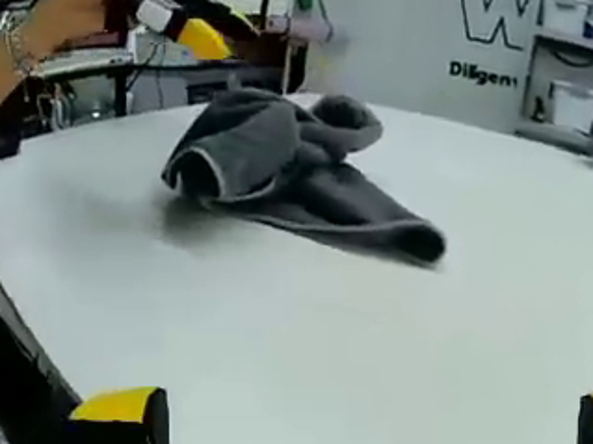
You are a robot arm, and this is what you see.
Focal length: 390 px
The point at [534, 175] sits 59.4 centimetres from the camera.
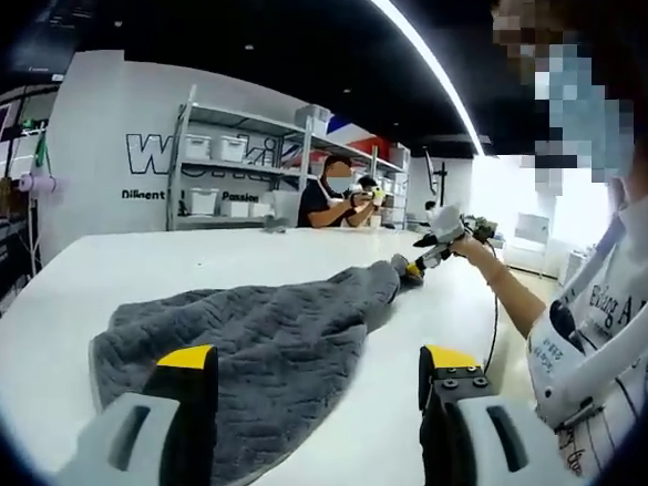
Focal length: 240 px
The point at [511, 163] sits 400.0 centimetres from the camera.
